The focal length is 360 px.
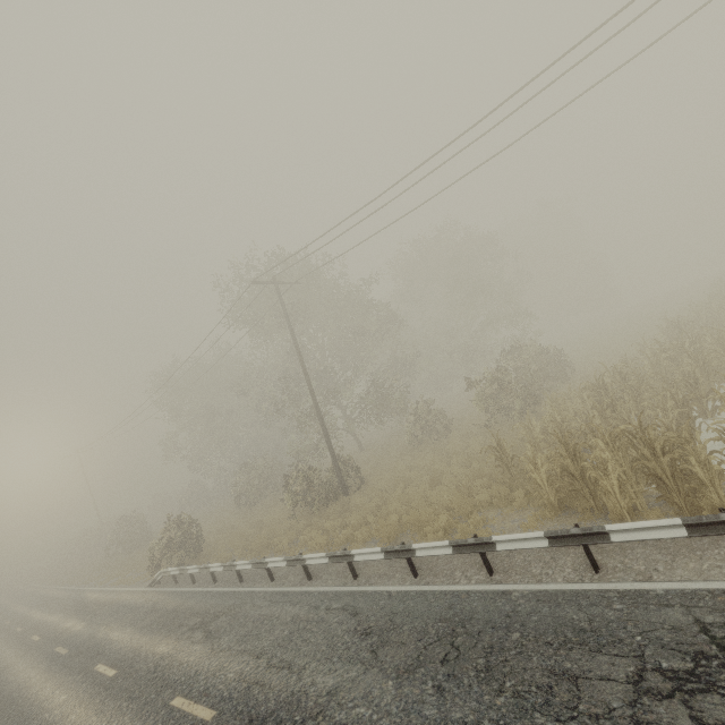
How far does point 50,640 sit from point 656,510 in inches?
926

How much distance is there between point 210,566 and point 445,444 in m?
12.8

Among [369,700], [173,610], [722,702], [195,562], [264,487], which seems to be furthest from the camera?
[264,487]

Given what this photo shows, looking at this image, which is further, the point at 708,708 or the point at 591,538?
the point at 591,538

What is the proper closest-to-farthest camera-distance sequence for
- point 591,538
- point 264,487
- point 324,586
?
point 591,538, point 324,586, point 264,487

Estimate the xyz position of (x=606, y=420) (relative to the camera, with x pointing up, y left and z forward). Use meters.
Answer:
(-1.69, -7.09, 10.53)

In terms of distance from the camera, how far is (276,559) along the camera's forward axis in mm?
11531

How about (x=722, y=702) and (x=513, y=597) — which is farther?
(x=513, y=597)

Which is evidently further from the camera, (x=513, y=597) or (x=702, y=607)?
(x=513, y=597)

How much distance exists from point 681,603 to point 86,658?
16.8 meters

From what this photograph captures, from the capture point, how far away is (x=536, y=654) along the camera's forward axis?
202 inches

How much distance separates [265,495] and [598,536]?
27123mm

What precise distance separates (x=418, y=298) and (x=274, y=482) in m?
21.5

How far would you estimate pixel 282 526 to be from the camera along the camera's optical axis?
690 inches

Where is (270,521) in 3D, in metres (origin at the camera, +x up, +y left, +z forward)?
(-9.08, 5.26, 20.67)

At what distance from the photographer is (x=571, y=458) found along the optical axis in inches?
324

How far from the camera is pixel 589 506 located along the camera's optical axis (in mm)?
8016

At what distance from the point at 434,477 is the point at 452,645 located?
8.25m

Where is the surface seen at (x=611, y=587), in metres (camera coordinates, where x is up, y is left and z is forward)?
(-3.60, -3.98, 5.80)

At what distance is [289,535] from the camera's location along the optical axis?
1570 centimetres

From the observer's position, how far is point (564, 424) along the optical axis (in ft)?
37.5

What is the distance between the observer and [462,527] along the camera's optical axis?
9844 millimetres
